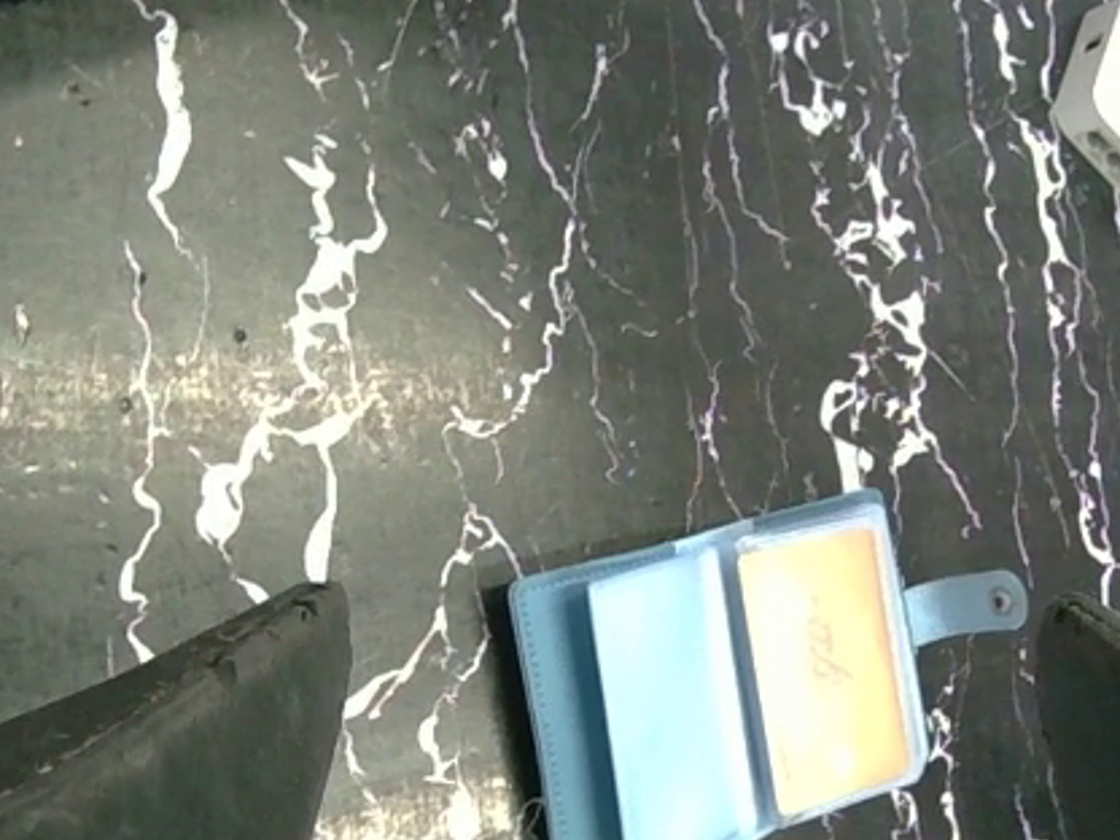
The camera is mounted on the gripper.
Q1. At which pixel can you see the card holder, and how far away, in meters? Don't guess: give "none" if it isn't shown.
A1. (733,695), 0.37 metres

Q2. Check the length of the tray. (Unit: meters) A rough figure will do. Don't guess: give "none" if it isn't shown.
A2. none

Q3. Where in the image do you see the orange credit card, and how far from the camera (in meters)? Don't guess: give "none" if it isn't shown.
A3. (830,674), 0.39 metres

